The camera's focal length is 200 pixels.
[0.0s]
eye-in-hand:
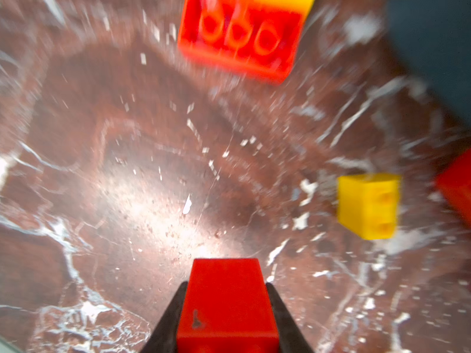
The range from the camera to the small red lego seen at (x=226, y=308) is 2.8 inches.
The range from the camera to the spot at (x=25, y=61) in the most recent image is 5.0 inches.
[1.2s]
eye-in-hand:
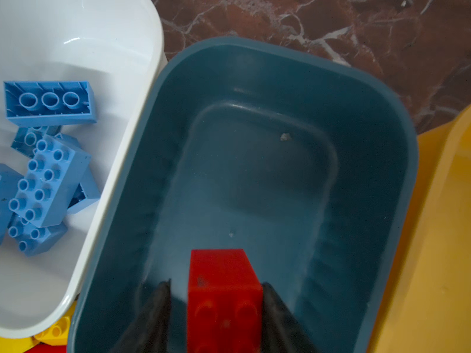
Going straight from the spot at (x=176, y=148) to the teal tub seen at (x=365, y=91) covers 5.5 inches.
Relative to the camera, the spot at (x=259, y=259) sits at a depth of 7.1 inches.
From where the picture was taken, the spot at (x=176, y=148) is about 6.9 inches away.
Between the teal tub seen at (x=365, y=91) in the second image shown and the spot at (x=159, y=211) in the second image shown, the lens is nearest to the teal tub seen at (x=365, y=91) in the second image shown.
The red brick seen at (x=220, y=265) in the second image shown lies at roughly 3.7 inches from the camera.
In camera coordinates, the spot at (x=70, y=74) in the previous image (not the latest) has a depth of 5.1 inches.
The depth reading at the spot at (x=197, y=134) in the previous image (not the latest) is 5.4 inches.
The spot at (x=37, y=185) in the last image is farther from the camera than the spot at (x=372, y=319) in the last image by 0.9 inches.
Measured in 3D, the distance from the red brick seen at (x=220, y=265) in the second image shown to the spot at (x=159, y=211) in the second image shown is 4.1 inches.
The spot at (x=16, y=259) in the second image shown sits 6.3 inches from the camera.
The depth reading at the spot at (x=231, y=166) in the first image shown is 5.5 inches.
